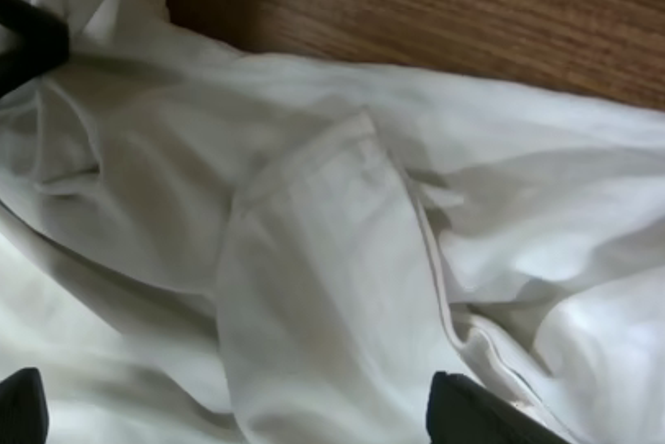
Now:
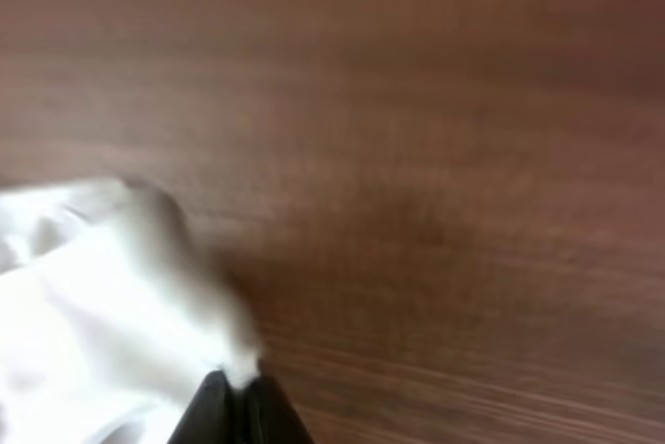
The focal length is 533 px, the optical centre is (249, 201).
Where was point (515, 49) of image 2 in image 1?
out of view
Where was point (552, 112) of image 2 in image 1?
out of view
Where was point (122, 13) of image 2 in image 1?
out of view
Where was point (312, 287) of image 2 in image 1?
out of view
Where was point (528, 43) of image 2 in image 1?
out of view
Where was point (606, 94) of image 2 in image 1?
out of view
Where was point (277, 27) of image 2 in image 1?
out of view
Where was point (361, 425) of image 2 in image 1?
out of view
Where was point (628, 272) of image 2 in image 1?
out of view
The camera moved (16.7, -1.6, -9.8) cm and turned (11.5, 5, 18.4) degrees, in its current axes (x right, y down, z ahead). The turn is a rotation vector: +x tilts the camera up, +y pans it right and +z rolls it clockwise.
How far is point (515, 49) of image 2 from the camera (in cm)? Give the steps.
Same point in image 1: out of view, so can't triangulate
Depth ~ 18.3 cm
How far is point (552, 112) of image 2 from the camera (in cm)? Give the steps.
Same point in image 1: out of view, so can't triangulate
Depth ~ 17.8 cm
